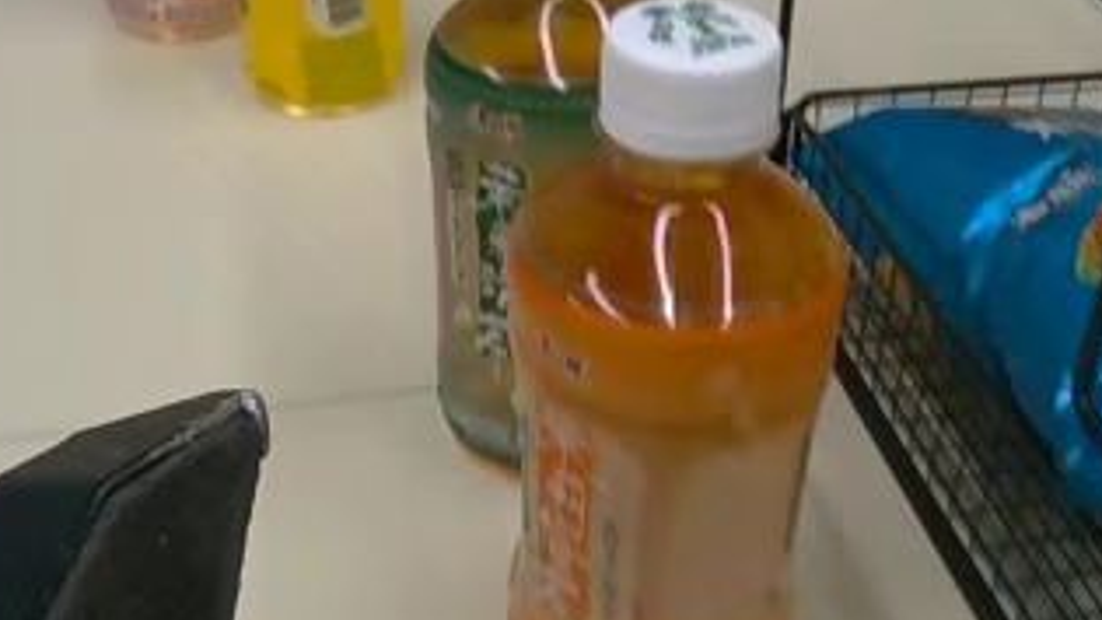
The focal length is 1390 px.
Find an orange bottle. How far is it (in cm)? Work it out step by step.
Position in the image: (676, 411)
Edge pixels: (514, 374), (825, 378)
Span in pixels = sqrt((825 - 514)^2 + (378 - 374)^2) = 311 px
Actual span: about 5.5 cm
Depth = focal length * actual span / span in pixels = 1390 * 5.5 / 311 = 24.6 cm
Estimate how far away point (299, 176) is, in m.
0.47
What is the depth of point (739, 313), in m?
0.23
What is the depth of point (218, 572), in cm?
9.0
